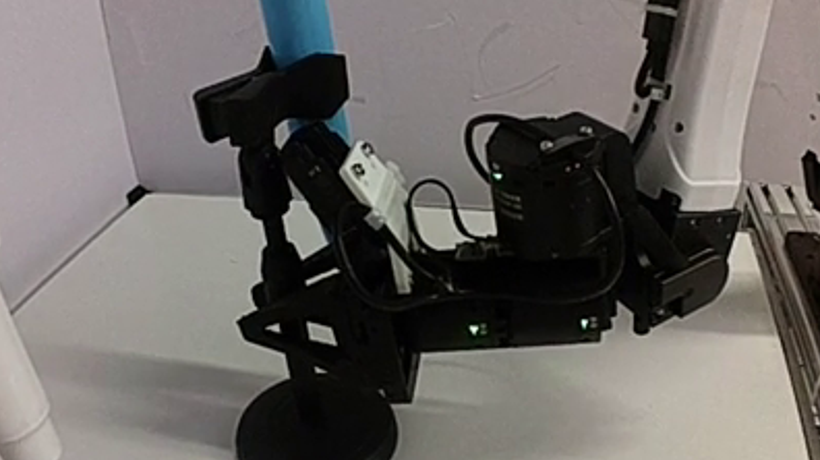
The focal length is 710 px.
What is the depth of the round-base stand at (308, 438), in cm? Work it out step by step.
Actual size ≈ 10.8 cm
Endpoints: (237, 438), (396, 438)
Apparent size = 396 - 237 = 159 px
Distance = focal length × actual size / apparent size = 710 × 10.8 / 159 = 48.2 cm
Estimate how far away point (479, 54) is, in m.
0.697
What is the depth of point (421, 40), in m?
0.704
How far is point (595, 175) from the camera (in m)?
0.322
